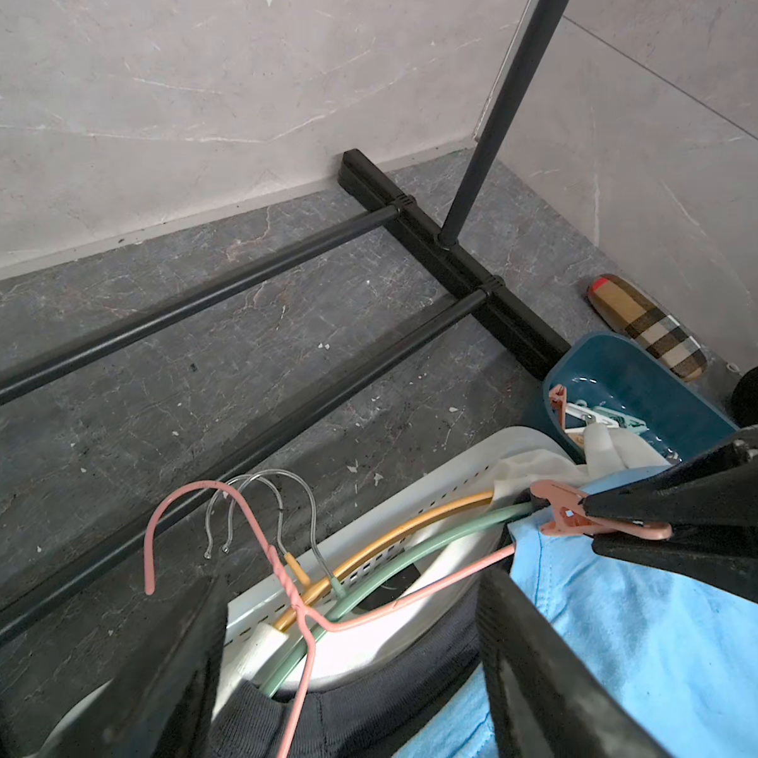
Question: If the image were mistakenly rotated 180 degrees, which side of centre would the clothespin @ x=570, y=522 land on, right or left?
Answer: left

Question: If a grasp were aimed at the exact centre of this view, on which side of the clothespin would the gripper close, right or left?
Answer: left

